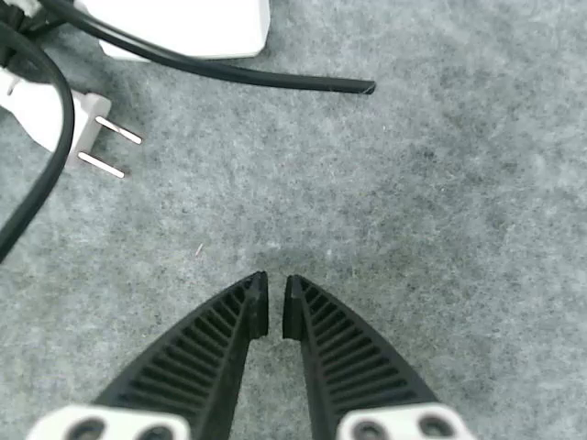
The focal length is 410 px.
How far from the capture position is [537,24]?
0.15 m

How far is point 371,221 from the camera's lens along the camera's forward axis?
14.4 centimetres

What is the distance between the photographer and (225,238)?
0.457 feet

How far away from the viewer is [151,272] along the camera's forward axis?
13.7 cm

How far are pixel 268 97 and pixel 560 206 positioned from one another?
0.368 feet

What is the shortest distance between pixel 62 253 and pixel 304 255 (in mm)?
79

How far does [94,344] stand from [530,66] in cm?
18.1

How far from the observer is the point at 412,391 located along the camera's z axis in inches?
3.35

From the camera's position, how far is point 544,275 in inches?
5.81

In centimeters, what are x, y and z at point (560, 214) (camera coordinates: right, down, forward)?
(9.3, -0.2, 15.0)

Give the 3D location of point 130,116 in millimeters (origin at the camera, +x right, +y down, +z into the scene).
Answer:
(-58, -35, 140)

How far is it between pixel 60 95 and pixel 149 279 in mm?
60

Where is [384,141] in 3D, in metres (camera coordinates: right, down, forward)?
(0.029, -0.028, 0.147)

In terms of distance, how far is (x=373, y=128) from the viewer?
0.15 metres

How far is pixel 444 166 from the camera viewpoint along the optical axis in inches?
5.82

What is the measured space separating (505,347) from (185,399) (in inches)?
4.45

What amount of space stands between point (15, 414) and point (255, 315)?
0.09 m

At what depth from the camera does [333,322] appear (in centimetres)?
10.8
